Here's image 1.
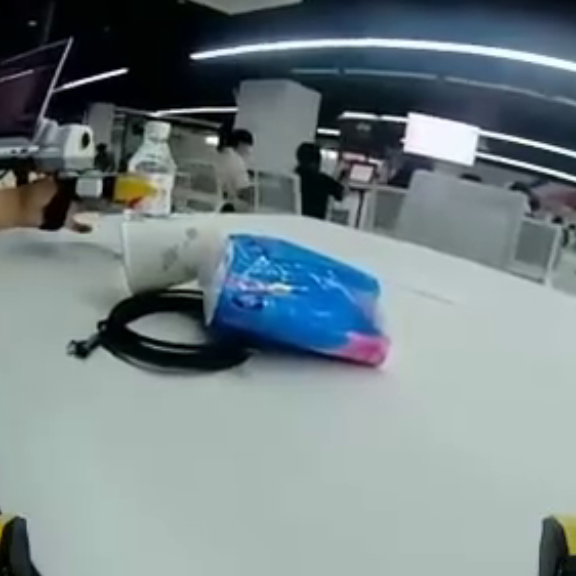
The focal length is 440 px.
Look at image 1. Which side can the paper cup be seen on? left
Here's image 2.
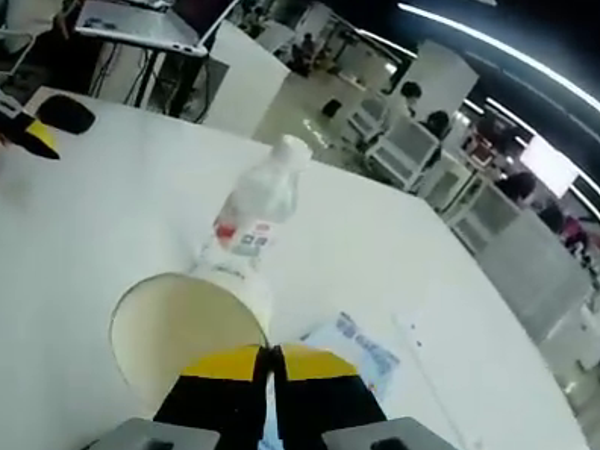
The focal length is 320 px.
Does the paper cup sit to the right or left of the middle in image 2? left
